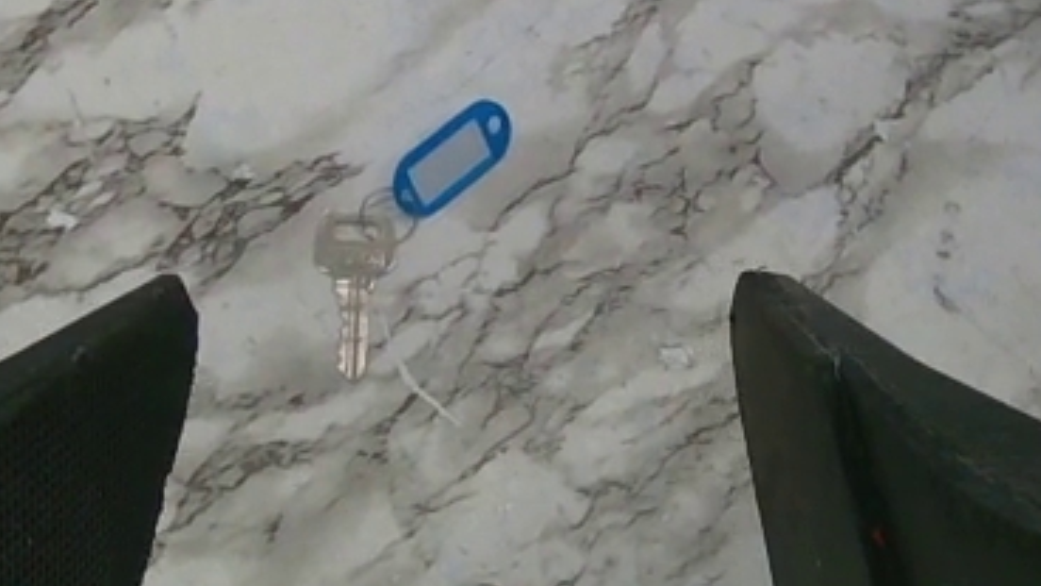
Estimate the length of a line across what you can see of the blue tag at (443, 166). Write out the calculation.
True size ≈ 4.7 cm
Edges: (399, 202), (507, 115)
Size in the image = √((507 - 399)² + (202 - 115)²) = 139 px
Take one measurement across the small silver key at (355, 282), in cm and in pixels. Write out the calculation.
True size ≈ 5.2 cm
Edges: (355, 213), (355, 377)
Size in the image = 377 - 213 = 164 px
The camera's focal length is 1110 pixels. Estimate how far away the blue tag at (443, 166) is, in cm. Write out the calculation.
Depth = focal length × true size / size in the image = 1110 × 4.7 / 139 = 37.5 cm
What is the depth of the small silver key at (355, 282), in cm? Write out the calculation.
Depth = focal length × true size / size in the image = 1110 × 5.2 / 164 = 35.2 cm
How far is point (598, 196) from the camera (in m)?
0.368
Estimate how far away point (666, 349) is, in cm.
34.8
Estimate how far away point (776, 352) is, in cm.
12.6
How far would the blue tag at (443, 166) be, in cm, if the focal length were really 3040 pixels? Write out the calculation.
Depth = focal length × true size / size in the image = 3040 × 4.7 / 139 = 102.8 cm
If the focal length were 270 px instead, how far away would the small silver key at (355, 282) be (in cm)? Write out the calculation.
Depth = focal length × true size / size in the image = 270 × 5.2 / 164 = 8.6 cm
